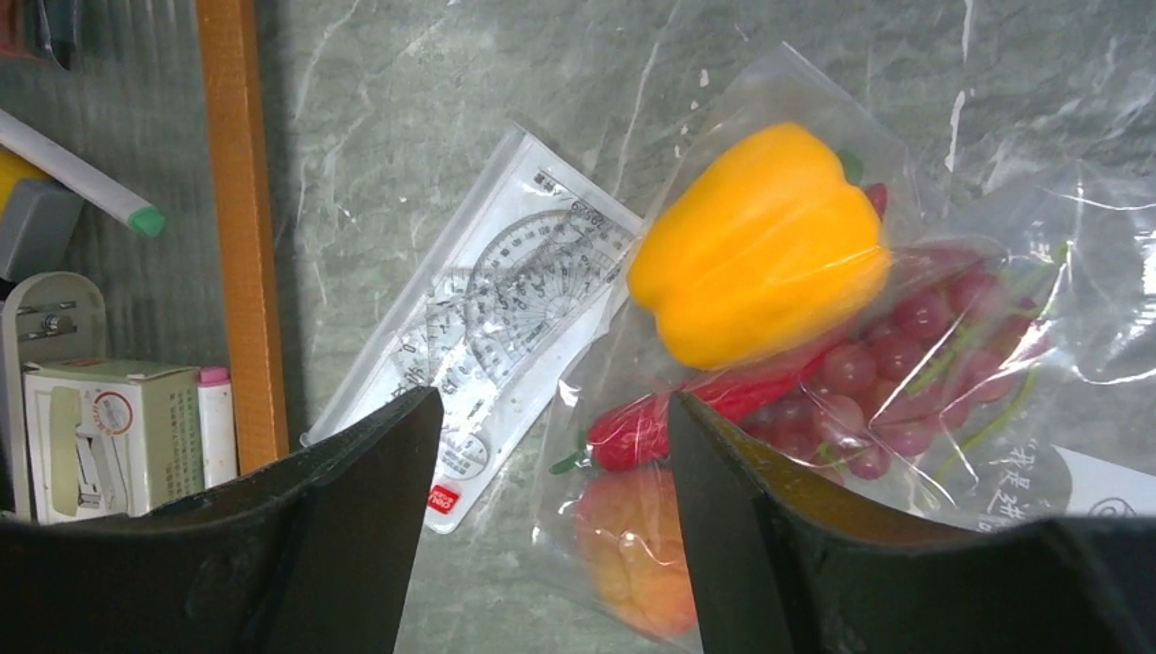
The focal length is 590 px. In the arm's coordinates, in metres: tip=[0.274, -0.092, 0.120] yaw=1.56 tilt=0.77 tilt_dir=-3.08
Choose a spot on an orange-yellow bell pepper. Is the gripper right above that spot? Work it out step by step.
Orange-yellow bell pepper: at (759, 265)
Spot straight below the gripper: (582, 339)
Error right in the image ≈ 0.060 m
Error up in the image ≈ 0.035 m
Image right, in the arm's axes = (cos(yaw), sin(yaw)) = (cos(1.56), sin(1.56)) = (0.011, 1.000)
Image up, in the arm's axes = (-sin(yaw), cos(yaw)) = (-1.000, 0.011)
Move = error right × image right + error up × image up = 0.060 × (0.011, 1.000) + 0.035 × (-1.000, 0.011) = (-0.034, 0.060) m
New position = tip + move = (0.274, -0.092) + (-0.034, 0.060) = (0.240, -0.032) m
Length of the move = √((-0.034)² + 0.060²) = 0.069 m
Lined up (within 0.02 m)? 0.069 ≥ 0.02, so no
